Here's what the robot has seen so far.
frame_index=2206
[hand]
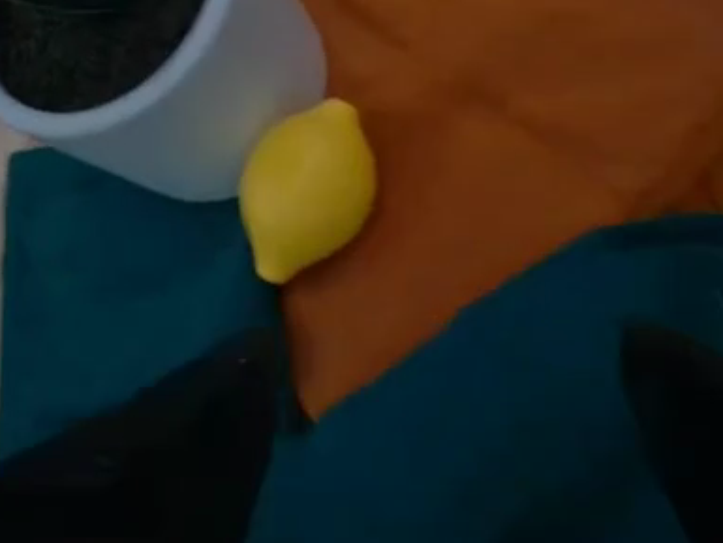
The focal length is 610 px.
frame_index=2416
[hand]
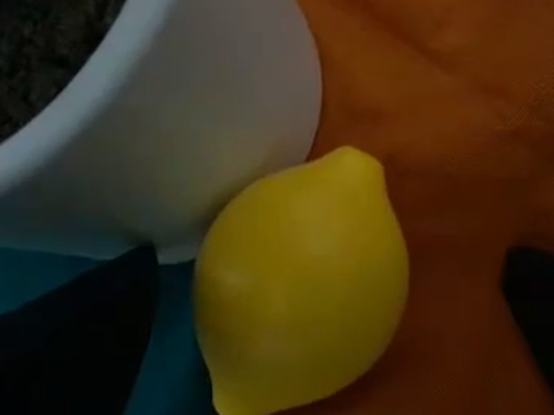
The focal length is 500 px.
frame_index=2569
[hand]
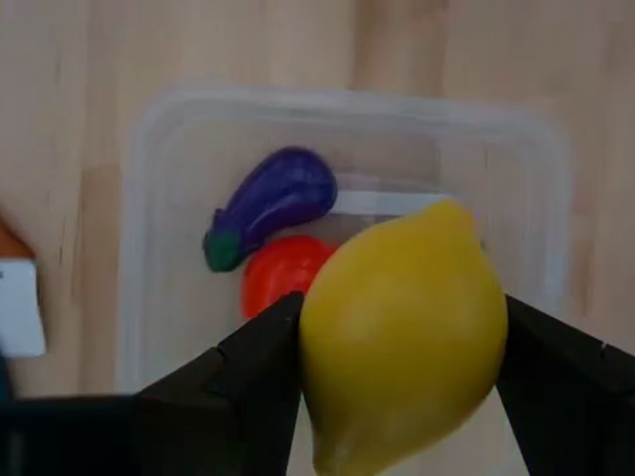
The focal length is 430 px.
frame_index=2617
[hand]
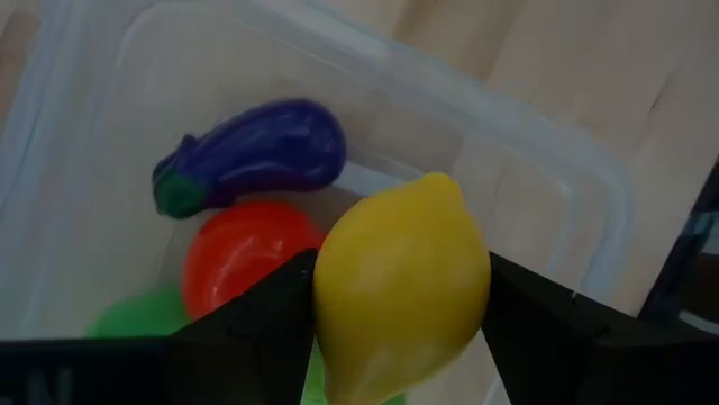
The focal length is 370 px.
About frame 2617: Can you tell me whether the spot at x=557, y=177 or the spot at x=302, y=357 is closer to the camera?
spot at x=302, y=357

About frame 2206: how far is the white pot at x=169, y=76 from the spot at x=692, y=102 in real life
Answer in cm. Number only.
15.0

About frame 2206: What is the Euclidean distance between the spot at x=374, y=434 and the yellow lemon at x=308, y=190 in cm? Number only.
7.9

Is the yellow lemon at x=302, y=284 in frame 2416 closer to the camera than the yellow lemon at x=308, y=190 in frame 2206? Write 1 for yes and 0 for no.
1

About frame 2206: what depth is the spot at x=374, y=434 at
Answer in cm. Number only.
19.1

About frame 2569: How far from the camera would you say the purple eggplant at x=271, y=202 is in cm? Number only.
19.8

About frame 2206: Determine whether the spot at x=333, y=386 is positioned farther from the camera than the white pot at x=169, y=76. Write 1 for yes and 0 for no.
1

